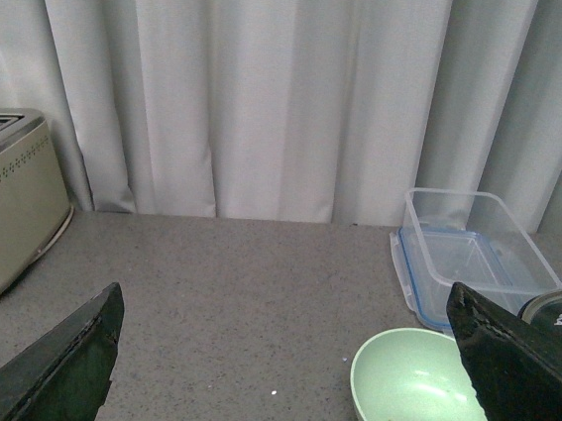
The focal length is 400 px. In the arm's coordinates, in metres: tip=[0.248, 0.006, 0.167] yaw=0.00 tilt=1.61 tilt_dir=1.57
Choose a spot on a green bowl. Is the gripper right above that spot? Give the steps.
Green bowl: at (418, 388)
Going straight down, the gripper lands: below the image
Offset right in the image ≈ 0.151 m
Offset up in the image ≈ 0.174 m
Image right, in the arm's axes = (cos(yaw), sin(yaw)) = (cos(0.00), sin(0.00)) = (1.000, 0.000)
Image up, in the arm's axes = (-sin(yaw), cos(yaw)) = (0.000, 1.000)
Move = offset right × image right + offset up × image up = 0.151 × (1.000, 0.000) + 0.174 × (0.000, 1.000) = (0.151, 0.174) m
Target = tip + move = (0.248, 0.006) + (0.151, 0.174) = (0.399, 0.180) m
Length of the move = √(0.151² + 0.174²) = 0.230 m
Lined up (within 0.02 m)? 0.230 ≥ 0.02, so no
